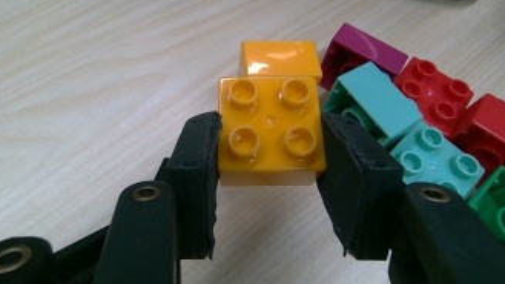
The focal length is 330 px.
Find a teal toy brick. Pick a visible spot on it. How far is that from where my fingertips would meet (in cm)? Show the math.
Where the fingertips would meet: at (269, 146), depth ≈ 11.4 cm
Teal toy brick: at (366, 97), depth ≈ 13.1 cm
Ahead = object depth − fingertip depth = 13.1 − 11.4 = 1.7 cm
Right of the fingertips ≈ 4.0 cm
Down from the fingertips ≈ -1.8 cm
Straight-line distance = √(ahead² + right² + down²) = √(1.7² + 4.0² + (-1.8)²) = 4.7 cm
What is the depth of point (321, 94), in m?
0.169
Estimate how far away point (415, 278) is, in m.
0.066
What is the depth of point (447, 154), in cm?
13.4
